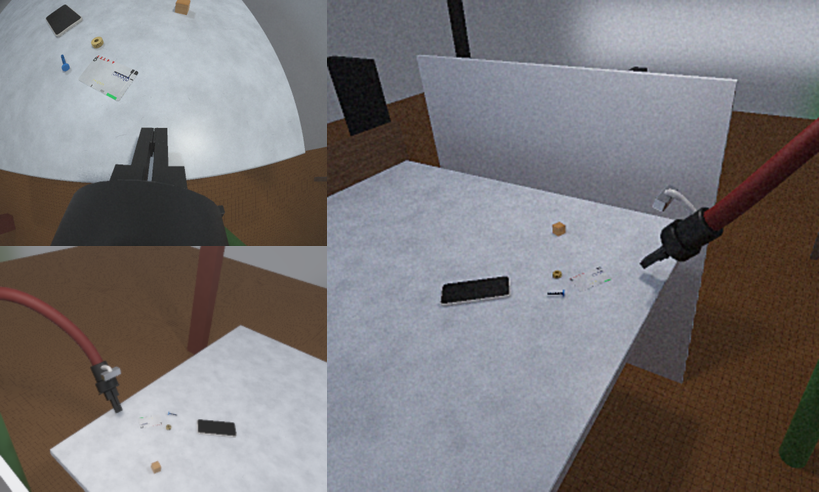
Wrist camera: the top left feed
<question>quick q: the cube @ [182, 6] under 15 in from the cam? True or false?</question>
<answer>true</answer>
<question>Tell me the distance from the camera to the phone @ [63, 20]. In inches, please. Leave out the unit.</question>
<answer>9.5</answer>
<question>Give the 3D distance separating the cube @ [182, 6] and point [193, 189]. In inches, please. Leave out the unit.</question>
<answer>40.1</answer>
<question>Can you tell how far the card @ [108, 77] is from the camera? In inches, please. Leave out the unit.</question>
<answer>8.2</answer>
<question>Estimate the real-world distance between point [253, 231] and the phone @ [63, 20]. In inches, please. Leave out the unit.</question>
<answer>64.2</answer>
<question>I'm trying to figure out if point [193, 189] or the gear @ [97, 42] is closer to the camera. Which?</question>
<answer>gear @ [97, 42]</answer>
